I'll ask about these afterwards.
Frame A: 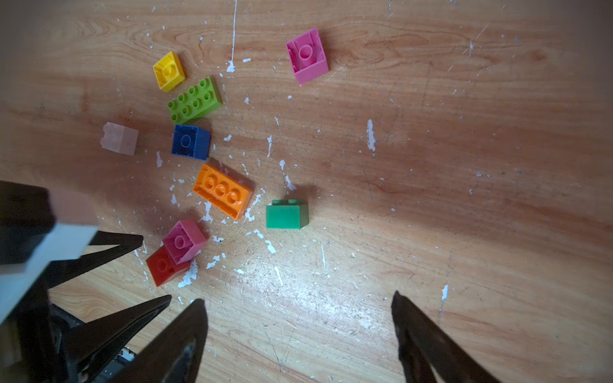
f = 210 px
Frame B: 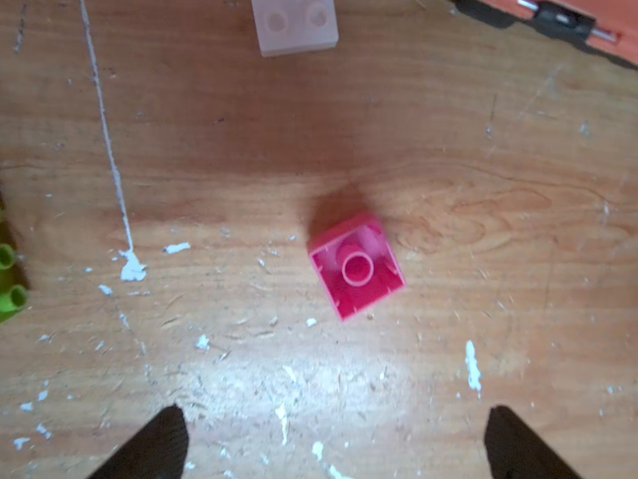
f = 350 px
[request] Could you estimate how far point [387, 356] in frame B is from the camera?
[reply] 177mm
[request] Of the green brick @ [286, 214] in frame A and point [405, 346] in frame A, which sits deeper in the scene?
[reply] the green brick @ [286, 214] in frame A
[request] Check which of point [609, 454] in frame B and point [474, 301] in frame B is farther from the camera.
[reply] point [609, 454] in frame B
